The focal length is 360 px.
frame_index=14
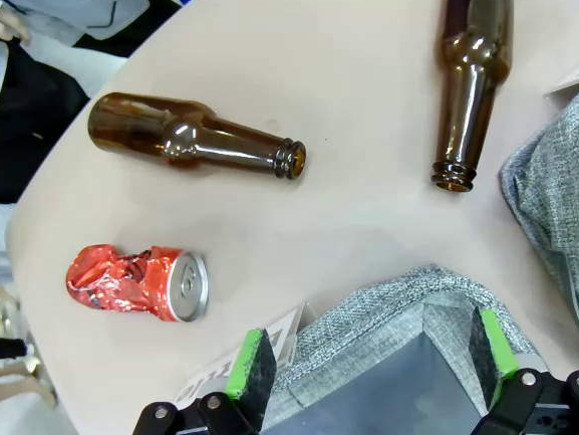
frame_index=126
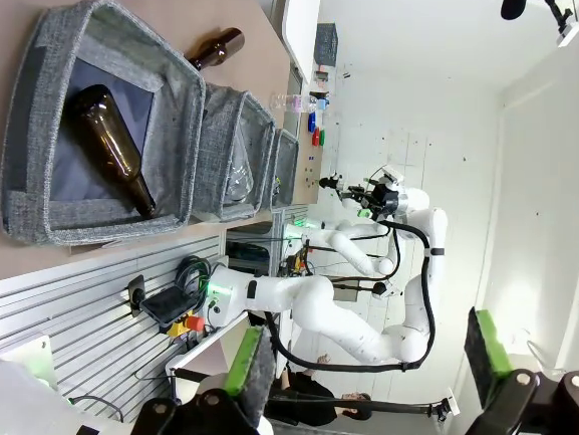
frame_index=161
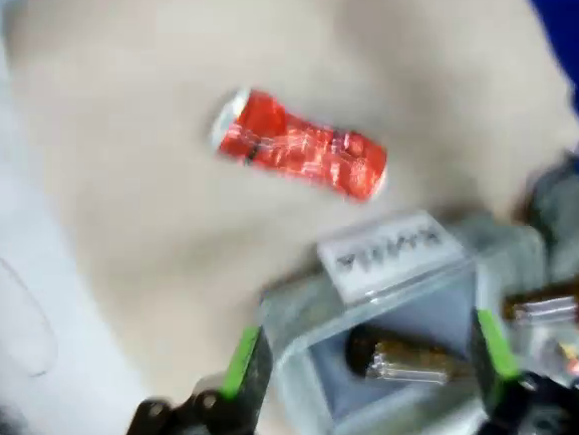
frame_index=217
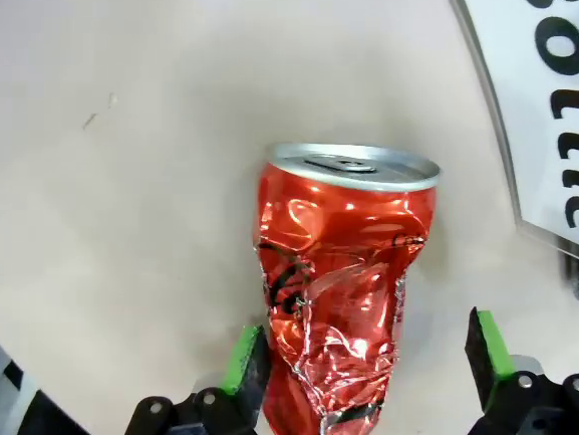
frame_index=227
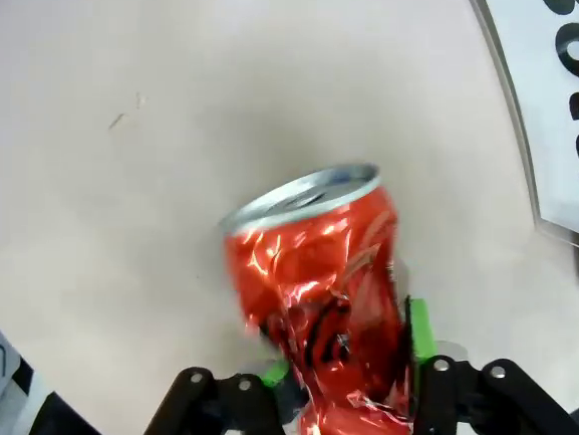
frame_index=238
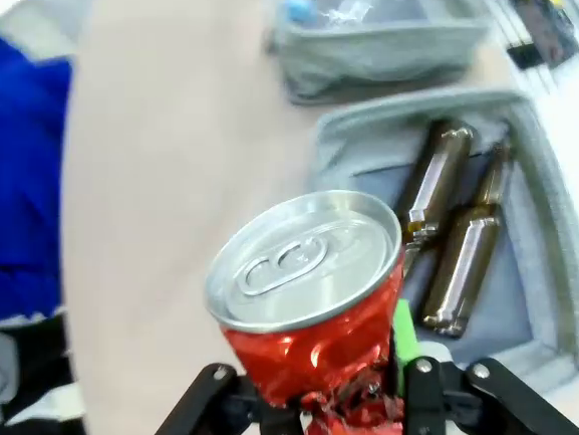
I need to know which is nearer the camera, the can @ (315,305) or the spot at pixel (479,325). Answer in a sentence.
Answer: When the can @ (315,305) and the spot at pixel (479,325) are compared by distance to the camera, the closer is the can @ (315,305).
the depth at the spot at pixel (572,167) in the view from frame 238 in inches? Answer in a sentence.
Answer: The depth at the spot at pixel (572,167) in the view from frame 238 is 18 in.
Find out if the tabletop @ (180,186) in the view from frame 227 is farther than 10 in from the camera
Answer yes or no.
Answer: No.
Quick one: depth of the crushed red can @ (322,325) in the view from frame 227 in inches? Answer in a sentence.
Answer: The crushed red can @ (322,325) in the view from frame 227 appears at a camera distance of 4 in.
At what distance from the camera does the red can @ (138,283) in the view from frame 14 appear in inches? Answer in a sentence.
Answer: Seen from the camera, the red can @ (138,283) in the view from frame 14 lies at a depth of 10 in.
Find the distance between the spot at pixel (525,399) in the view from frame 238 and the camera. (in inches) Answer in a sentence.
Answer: The camera is separated from the spot at pixel (525,399) in the view from frame 238 by 3 in.
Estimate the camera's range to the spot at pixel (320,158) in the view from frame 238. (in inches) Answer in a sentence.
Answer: The spot at pixel (320,158) in the view from frame 238 sits 13 in from the camera.
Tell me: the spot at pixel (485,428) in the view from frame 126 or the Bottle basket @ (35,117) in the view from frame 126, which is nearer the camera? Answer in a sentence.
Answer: Between the spot at pixel (485,428) in the view from frame 126 and the Bottle basket @ (35,117) in the view from frame 126, the one that comes first in depth is the spot at pixel (485,428) in the view from frame 126.
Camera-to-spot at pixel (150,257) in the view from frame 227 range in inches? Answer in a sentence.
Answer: From the lens, the spot at pixel (150,257) in the view from frame 227 is about 6 in away.
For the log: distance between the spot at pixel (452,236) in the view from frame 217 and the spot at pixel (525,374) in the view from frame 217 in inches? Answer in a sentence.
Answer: The spot at pixel (525,374) in the view from frame 217 lies at a distance from the spot at pixel (452,236) in the view from frame 217 of about 3 in.
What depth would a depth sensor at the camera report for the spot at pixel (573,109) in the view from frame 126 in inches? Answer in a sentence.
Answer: The distance between the lens and the spot at pixel (573,109) in the view from frame 126 is 67 in.
